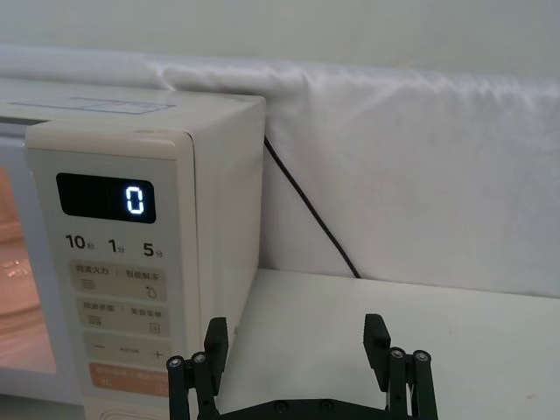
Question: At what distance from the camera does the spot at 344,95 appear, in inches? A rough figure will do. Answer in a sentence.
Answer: Relative to the camera, the spot at 344,95 sits at a depth of 17 inches.

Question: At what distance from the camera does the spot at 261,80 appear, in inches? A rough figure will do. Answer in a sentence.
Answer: Relative to the camera, the spot at 261,80 sits at a depth of 17 inches.

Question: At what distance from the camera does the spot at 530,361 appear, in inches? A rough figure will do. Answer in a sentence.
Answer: Relative to the camera, the spot at 530,361 sits at a depth of 15 inches.

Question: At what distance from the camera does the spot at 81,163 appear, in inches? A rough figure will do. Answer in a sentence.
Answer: Relative to the camera, the spot at 81,163 sits at a depth of 7 inches.

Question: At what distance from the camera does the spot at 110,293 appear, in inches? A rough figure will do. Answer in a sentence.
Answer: Relative to the camera, the spot at 110,293 sits at a depth of 8 inches.

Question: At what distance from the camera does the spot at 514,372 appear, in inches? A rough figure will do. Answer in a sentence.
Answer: Relative to the camera, the spot at 514,372 sits at a depth of 15 inches.

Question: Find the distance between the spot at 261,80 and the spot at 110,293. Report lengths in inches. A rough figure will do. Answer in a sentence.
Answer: The spot at 261,80 and the spot at 110,293 are 12 inches apart.

